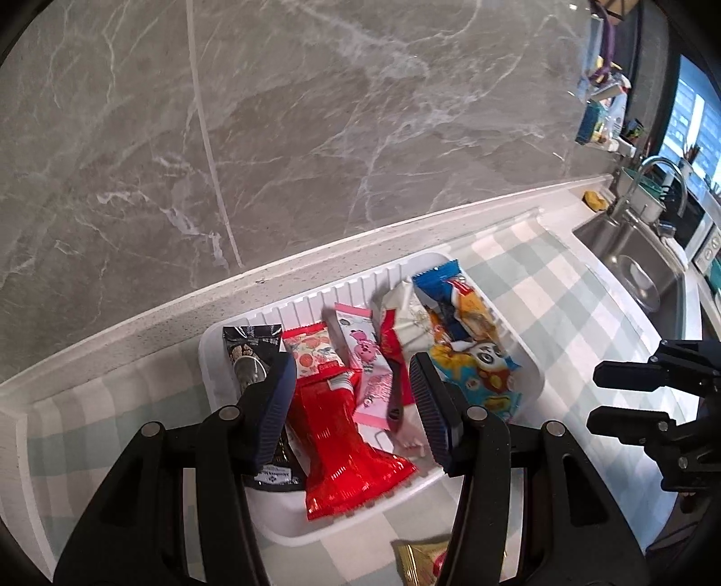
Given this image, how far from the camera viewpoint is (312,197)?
0.221m

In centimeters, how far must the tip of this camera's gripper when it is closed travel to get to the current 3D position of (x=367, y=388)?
9.2

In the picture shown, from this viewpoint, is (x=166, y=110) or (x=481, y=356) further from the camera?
(x=481, y=356)

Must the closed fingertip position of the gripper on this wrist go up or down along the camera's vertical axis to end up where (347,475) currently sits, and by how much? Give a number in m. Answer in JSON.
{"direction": "down", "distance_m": 0.084}

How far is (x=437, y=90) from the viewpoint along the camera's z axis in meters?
0.190

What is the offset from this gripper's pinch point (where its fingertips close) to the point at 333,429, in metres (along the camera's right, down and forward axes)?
(-0.014, 0.059, 0.039)

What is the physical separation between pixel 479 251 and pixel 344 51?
1.016ft

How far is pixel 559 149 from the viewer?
1.170ft

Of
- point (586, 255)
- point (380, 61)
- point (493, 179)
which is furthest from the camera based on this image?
point (586, 255)

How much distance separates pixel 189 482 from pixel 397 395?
0.198 metres

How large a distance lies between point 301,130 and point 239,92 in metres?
0.055

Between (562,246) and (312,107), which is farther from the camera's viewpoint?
(562,246)

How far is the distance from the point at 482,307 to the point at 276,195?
0.210 metres

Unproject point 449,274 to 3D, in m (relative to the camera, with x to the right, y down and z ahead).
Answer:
(0.099, -0.017, 0.279)

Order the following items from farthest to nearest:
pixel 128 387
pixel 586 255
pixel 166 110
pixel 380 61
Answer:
pixel 586 255 → pixel 128 387 → pixel 380 61 → pixel 166 110

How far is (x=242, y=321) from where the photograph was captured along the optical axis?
0.796 ft

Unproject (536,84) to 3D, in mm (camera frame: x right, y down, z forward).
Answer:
(231, -261, 221)

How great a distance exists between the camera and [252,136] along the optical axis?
6.19 inches

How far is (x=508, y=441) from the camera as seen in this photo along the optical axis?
6.1cm

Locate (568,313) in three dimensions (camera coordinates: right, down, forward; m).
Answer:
(0.297, 0.032, 0.302)

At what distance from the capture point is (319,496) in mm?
144

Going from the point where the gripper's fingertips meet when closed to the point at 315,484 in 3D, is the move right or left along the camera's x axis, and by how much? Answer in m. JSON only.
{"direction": "left", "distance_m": 0.025}

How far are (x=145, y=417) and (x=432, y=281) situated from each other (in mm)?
322

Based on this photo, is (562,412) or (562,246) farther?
(562,246)

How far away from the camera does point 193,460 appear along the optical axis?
0.202 ft

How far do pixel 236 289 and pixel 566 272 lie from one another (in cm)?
46.4

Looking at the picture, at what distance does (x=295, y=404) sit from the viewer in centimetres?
19.4
